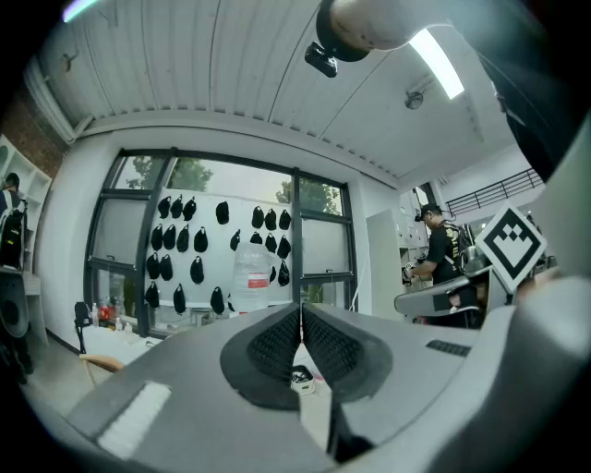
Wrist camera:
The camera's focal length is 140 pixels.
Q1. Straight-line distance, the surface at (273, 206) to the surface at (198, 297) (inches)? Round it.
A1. About 52in

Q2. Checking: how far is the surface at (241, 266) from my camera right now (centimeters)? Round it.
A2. About 87cm

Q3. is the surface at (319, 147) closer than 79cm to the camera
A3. No

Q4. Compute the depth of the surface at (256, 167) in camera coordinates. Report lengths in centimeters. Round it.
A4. About 174cm

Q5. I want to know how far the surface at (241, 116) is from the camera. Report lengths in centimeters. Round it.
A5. About 131cm

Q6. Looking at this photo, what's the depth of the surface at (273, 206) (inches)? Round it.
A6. About 67in

